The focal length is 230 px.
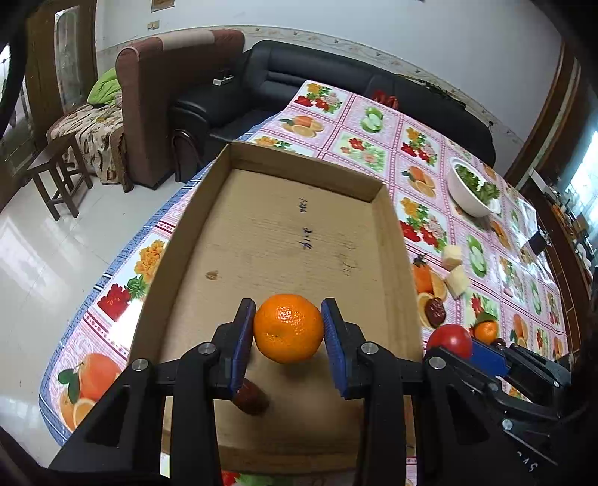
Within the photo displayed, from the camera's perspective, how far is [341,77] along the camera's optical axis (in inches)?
43.38

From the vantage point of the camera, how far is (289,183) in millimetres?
284

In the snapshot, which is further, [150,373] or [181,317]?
[181,317]

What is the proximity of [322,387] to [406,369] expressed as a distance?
10.6 centimetres

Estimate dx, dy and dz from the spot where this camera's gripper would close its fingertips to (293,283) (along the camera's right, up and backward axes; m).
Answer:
(0.006, 0.001, -0.072)

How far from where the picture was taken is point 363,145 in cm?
39.4

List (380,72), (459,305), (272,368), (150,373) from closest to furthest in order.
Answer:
(150,373)
(272,368)
(459,305)
(380,72)

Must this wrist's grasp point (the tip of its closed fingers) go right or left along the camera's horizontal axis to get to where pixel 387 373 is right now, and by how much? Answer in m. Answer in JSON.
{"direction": "right", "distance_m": 0.034}

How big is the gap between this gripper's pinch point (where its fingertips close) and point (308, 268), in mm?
87

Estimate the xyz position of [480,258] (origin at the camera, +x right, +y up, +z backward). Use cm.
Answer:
(32.4, -2.3, -28.6)

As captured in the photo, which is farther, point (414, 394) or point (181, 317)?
point (181, 317)

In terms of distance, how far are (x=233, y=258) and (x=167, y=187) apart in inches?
54.55

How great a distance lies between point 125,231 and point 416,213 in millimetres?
1349

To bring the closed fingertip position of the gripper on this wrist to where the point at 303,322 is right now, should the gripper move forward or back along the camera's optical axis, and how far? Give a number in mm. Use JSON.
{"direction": "back", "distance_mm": 29}

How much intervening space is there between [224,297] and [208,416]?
5.38 inches

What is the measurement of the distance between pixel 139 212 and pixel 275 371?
1.368 meters

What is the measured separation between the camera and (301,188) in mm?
282

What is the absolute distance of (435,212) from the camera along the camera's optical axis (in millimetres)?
325

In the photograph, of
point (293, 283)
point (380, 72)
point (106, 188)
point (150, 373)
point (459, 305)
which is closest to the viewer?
point (150, 373)

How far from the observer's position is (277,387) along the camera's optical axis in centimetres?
14.8

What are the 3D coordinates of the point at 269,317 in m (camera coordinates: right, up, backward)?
(-0.009, -0.033, -0.103)

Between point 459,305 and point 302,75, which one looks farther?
point 302,75

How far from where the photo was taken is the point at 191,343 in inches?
6.05

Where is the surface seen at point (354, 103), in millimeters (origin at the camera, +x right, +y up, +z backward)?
(149, 317, -430)

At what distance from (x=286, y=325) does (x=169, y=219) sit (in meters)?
0.184

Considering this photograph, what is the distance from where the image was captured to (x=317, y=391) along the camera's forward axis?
150 millimetres

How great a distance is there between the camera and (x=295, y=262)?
0.707 feet
